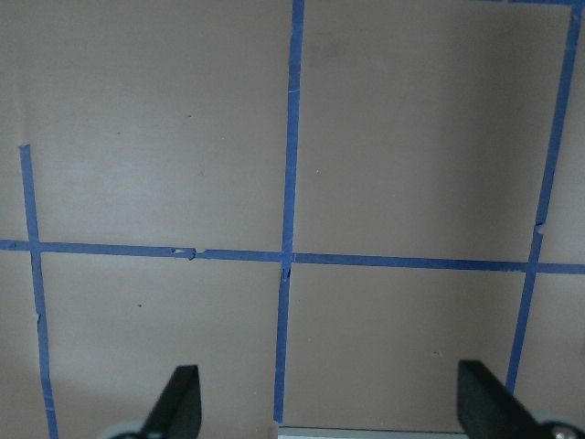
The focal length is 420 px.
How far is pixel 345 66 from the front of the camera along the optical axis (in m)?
0.37

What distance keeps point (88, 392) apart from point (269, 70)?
0.38 meters

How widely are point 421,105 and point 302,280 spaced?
0.647ft

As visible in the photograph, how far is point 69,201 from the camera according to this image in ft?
1.32

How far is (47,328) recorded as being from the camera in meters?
0.43

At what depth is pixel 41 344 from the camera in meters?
0.44

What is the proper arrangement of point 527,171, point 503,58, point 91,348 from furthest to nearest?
1. point 91,348
2. point 527,171
3. point 503,58

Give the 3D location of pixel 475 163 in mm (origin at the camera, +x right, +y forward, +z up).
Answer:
(167, 389, 53)

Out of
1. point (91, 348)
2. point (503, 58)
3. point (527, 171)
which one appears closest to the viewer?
point (503, 58)

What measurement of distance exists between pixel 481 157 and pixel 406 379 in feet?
0.78

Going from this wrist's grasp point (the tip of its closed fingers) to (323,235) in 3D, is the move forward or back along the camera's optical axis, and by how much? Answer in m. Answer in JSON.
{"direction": "forward", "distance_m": 0.247}

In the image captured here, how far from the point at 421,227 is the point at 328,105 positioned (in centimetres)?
14.4

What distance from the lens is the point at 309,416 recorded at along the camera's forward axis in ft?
1.50

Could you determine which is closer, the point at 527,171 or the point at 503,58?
the point at 503,58

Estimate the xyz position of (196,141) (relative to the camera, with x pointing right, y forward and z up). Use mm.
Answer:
(-88, 388, 73)

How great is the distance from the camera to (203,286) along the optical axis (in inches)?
16.62

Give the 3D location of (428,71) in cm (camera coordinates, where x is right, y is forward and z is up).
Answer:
(11.7, 37.0, 13.0)

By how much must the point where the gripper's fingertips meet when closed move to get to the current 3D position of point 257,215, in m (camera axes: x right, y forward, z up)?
(-0.047, 0.243, 0.063)

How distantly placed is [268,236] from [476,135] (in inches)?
8.36

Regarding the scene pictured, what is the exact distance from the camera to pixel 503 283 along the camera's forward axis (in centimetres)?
41.7

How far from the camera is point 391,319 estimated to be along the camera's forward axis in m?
0.43

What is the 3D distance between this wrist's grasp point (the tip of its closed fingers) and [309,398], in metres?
0.32

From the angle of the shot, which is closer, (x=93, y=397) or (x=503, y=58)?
(x=503, y=58)

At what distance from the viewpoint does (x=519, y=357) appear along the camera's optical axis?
436 millimetres

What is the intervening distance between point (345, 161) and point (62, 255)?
28.9cm

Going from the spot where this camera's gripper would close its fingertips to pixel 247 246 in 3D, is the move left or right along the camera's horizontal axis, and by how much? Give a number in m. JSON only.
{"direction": "left", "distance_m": 0.057}

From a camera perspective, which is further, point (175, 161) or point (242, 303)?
point (242, 303)
